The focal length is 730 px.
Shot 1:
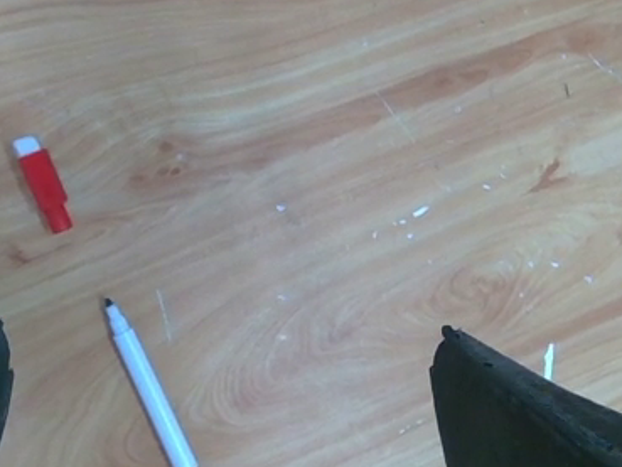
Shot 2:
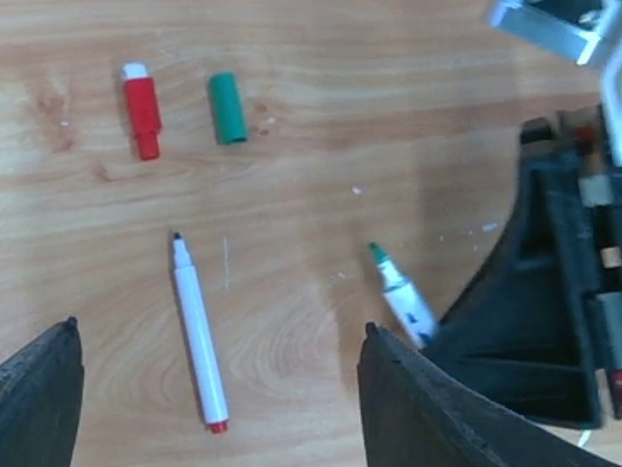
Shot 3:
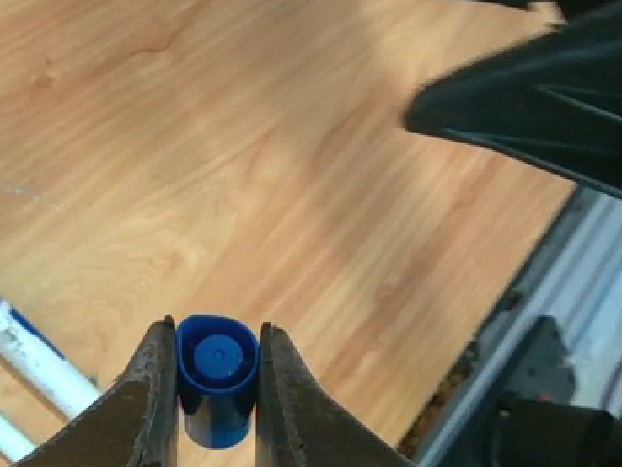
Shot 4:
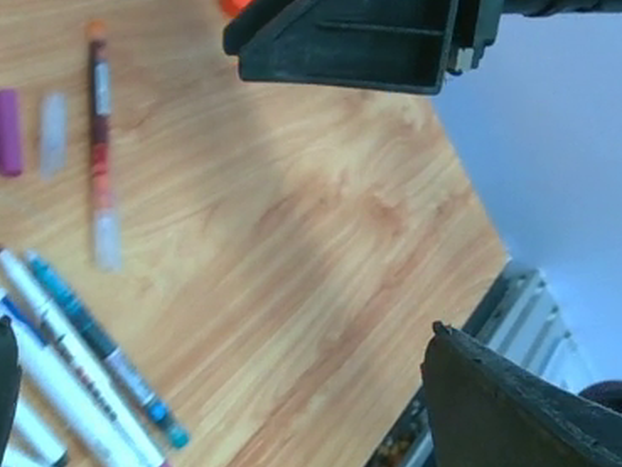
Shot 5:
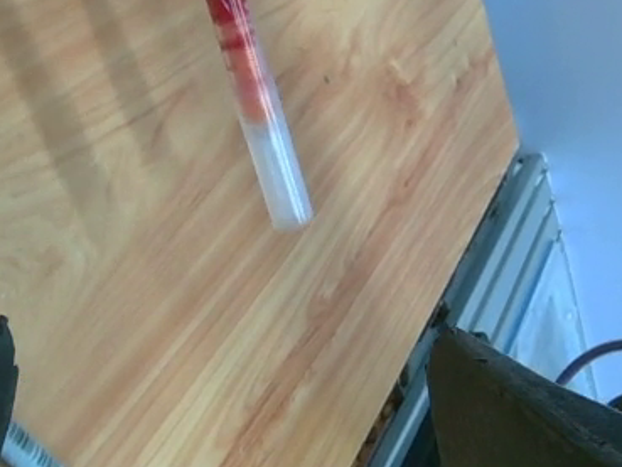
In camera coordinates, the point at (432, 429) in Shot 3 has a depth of 43.8 centimeters.
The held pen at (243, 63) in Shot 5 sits 17.3 centimeters from the camera.
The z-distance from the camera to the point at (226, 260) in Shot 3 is 32.9 centimeters.
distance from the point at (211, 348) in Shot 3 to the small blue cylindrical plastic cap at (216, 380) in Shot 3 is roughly 0.6 centimeters
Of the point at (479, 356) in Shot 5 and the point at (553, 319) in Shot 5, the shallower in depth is the point at (479, 356) in Shot 5.
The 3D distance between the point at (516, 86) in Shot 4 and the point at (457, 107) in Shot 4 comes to 5.8 centimeters.
